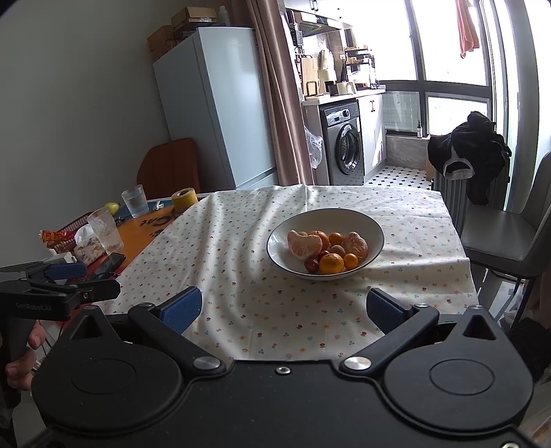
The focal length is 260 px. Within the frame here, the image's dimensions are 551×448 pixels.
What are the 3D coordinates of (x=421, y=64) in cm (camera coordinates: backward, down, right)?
(-203.2, -172.9, 148.2)

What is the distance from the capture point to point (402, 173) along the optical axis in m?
2.538

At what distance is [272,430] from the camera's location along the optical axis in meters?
0.036

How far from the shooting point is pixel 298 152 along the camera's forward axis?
4.952 feet

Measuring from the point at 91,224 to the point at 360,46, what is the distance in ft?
10.194

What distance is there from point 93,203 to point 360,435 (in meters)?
1.577

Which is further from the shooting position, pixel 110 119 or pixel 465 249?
pixel 110 119

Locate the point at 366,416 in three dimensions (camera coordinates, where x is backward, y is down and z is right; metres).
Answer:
(-0.038, 0.037, 0.017)

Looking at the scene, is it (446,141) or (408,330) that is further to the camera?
(446,141)

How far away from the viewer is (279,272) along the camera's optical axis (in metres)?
0.448

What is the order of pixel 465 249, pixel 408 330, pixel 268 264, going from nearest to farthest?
pixel 408 330
pixel 268 264
pixel 465 249

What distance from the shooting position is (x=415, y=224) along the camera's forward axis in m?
0.487

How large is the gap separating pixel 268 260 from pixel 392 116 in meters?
2.891

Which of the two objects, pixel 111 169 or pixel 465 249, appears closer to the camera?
pixel 465 249

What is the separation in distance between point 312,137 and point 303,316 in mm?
1504

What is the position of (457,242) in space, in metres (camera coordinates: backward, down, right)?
(-0.409, 0.030, 0.335)

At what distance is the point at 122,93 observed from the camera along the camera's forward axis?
113.4 cm

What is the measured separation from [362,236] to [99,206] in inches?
55.67

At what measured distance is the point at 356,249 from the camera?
0.423 metres

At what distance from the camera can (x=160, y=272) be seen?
50.3 cm

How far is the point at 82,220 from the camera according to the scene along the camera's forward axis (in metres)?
0.783

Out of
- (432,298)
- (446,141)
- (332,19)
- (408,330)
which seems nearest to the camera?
(408,330)

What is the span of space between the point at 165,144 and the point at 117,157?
0.308m
